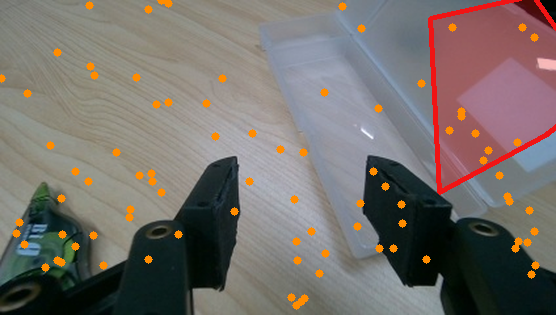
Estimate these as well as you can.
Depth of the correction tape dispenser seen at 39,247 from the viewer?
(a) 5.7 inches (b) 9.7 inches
(a)
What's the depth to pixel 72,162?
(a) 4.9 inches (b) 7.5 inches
(b)
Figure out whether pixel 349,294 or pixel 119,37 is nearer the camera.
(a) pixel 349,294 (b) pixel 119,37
(a)
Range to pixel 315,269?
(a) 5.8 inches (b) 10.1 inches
(a)
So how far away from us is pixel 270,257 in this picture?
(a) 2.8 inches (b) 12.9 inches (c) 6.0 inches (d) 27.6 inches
(c)
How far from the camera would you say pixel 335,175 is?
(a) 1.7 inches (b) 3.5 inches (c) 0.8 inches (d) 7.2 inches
(d)
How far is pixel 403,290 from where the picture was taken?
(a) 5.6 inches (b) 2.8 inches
(a)
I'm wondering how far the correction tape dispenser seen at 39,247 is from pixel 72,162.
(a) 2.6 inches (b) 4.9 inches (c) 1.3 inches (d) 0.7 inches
(a)
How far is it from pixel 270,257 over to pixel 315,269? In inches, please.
1.0 inches
